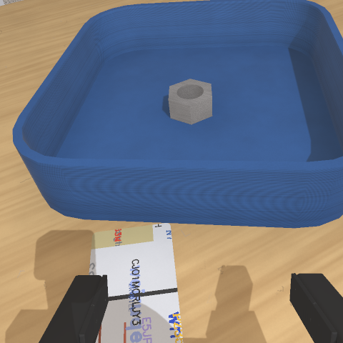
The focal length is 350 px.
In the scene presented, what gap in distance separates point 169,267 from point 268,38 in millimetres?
300

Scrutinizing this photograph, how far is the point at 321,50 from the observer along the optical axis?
0.33 m

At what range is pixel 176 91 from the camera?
313 mm

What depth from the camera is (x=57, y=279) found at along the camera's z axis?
0.711ft

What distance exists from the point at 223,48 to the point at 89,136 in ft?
0.66

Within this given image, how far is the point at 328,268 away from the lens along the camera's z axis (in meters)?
0.20

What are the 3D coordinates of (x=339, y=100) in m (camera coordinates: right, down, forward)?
(0.135, -0.057, 0.275)

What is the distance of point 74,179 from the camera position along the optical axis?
21.8 centimetres

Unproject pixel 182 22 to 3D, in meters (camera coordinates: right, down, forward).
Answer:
(0.013, -0.170, 0.394)

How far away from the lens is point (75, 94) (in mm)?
333

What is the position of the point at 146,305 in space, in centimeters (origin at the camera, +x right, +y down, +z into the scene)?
(-1.5, 7.7, 19.9)

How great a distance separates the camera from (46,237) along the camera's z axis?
9.48 inches

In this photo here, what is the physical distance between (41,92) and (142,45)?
18.5 centimetres

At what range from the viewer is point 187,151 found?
28.5cm

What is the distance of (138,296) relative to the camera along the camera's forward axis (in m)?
0.20

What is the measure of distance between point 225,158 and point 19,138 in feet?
0.50

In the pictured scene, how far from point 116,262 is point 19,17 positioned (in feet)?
1.61
